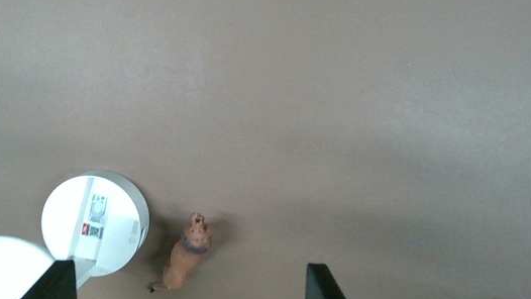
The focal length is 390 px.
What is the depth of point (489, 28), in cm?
41.7
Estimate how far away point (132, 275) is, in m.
0.479
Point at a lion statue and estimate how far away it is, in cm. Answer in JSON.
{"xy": [186, 254], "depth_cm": 40.4}
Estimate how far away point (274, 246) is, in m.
0.460
